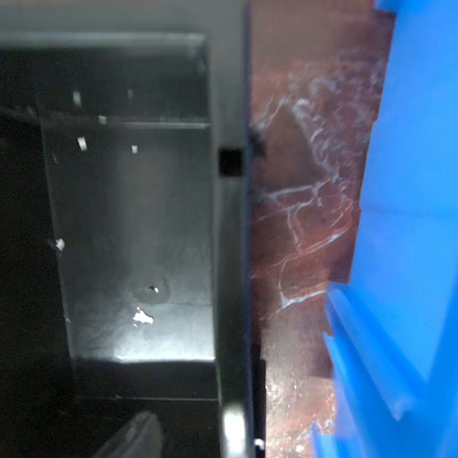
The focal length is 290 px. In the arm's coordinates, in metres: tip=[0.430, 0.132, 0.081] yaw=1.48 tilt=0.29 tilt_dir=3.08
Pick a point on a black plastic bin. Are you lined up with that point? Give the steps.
Black plastic bin: pixel (59, 142)
Going straight down, the gripper lands at: (275, 330)
Gap right in the image ≈ -0.108 m
Gap up in the image ≈ 0.095 m
Image right, in the arm's axes = (cos(yaw), sin(yaw)) = (cos(1.48), sin(1.48)) = (0.091, 0.996)
Image up, in the arm's axes = (-sin(yaw), cos(yaw)) = (-0.996, 0.091)
Move = gap right × image right + gap up × image up = -0.108 × (0.091, 0.996) + 0.095 × (-0.996, 0.091) = (-0.104, -0.099) m
Target = tip + move = (0.430, 0.132) + (-0.104, -0.099) = (0.326, 0.033) m
Length of the move = √((-0.104)² + (-0.099)²) = 0.144 m
Lined up (within 0.02 m)? 0.144 ≥ 0.02, so no
